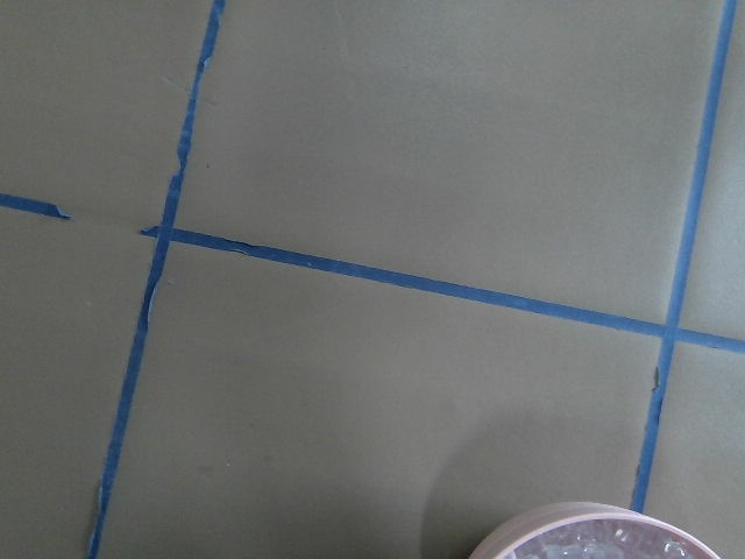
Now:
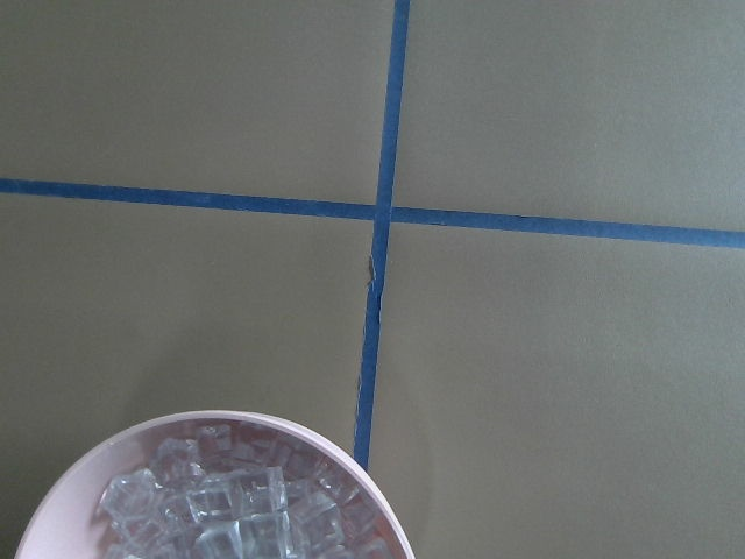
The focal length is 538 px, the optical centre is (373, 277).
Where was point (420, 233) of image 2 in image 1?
[699, 352]
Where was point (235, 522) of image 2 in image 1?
out of view
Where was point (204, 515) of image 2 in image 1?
out of view
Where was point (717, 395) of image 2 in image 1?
out of view
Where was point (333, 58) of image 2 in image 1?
[641, 196]
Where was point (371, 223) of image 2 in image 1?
[660, 339]
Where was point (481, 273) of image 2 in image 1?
[743, 390]
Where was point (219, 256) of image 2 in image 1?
[530, 353]
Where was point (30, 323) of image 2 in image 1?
[358, 392]
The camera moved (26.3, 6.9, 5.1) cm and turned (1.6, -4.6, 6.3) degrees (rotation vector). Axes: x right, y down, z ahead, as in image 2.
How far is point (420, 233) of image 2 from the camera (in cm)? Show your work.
Same point in image 1: (699, 352)
Lens distortion: small
With the camera's turn undone = (699, 352) rotated by (-1.6, 4.6, -6.3) degrees = (770, 331)
Shift in x = 770 - 420 = 350 px
Pixels from centre = 770 - 373 = 397 px
Depth = (focal length * move right - pixels from centre * move ahead) / shift = (538 * 26.3 - 397 * 5.1) / 350 = (14149.4 - 2024.7) / 350 = 12124.7 / 350 = 34.6 cm
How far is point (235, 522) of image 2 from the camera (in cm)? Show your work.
Same point in image 1: out of view, so can't triangulate
Depth ~ 28.8 cm
